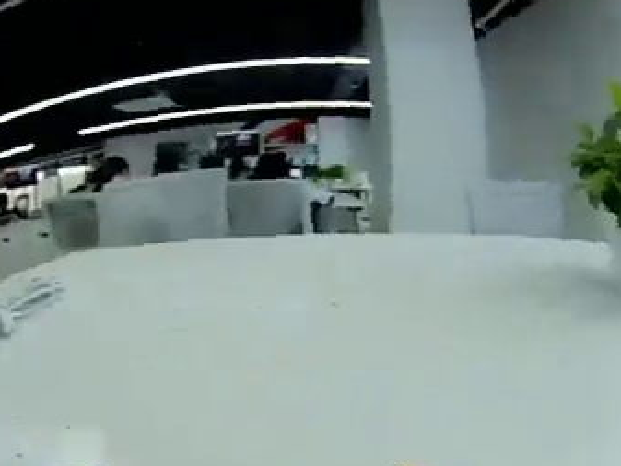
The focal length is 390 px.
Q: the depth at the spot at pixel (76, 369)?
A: Around 0.291 m.
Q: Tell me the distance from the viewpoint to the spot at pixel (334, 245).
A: It's roughly 0.862 m from the lens.
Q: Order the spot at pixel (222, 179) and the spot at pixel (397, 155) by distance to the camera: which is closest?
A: Closer: the spot at pixel (222, 179)
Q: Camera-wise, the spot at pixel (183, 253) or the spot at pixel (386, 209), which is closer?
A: It's the spot at pixel (183, 253).
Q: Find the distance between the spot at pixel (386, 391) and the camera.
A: It's 0.262 m away.
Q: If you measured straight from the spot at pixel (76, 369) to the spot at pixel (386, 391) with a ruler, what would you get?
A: ~0.270 m
